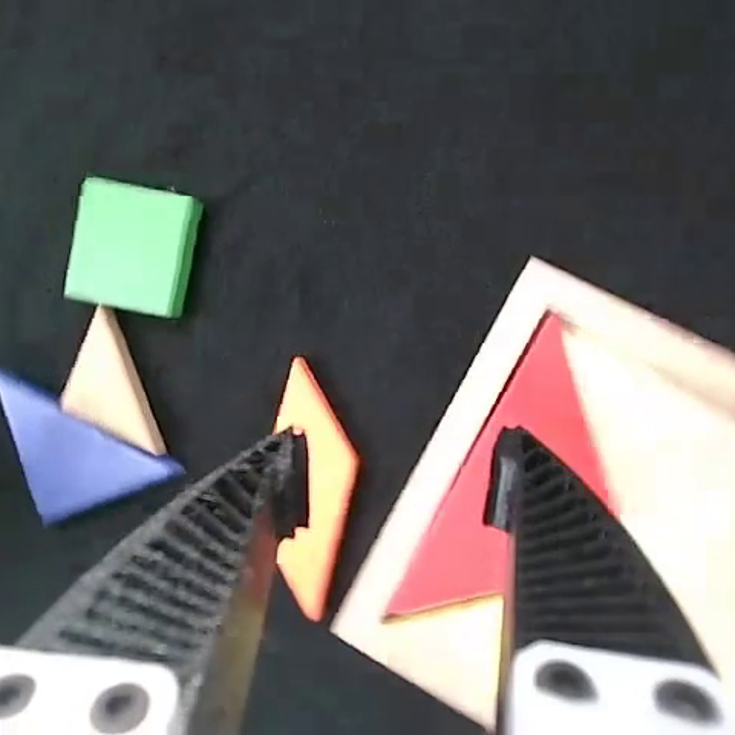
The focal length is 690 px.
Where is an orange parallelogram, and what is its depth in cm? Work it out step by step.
Pixel: (325, 530)
Edges: (315, 376), (320, 620)
Size in pixels = sqrt((320 - 315)^2 + (620 - 376)^2) = 244 px
Physical size ≈ 7.3 cm
Depth = focal length * physical size / size in pixels = 690 * 7.3 / 244 = 20.6 cm
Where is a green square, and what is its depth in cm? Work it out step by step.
Pixel: (133, 245)
Edges: (120, 310), (144, 187)
Size in pixels = sqrt((144 - 120)^2 + (310 - 187)^2) = 125 px
Physical size ≈ 3.7 cm
Depth = focal length * physical size / size in pixels = 690 * 3.7 / 125 = 20.4 cm
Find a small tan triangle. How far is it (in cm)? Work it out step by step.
Pixel: (112, 383)
Edges: (61, 406), (138, 377)
Size in pixels = sqrt((138 - 61)^2 + (406 - 377)^2) = 82 px
Physical size ≈ 2.6 cm
Depth = focal length * physical size / size in pixels = 690 * 2.6 / 82 = 21.9 cm
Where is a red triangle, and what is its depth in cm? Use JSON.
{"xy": [463, 536], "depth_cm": 19.7}
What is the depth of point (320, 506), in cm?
20.3
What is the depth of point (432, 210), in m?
0.198
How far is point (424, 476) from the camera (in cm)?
19.8
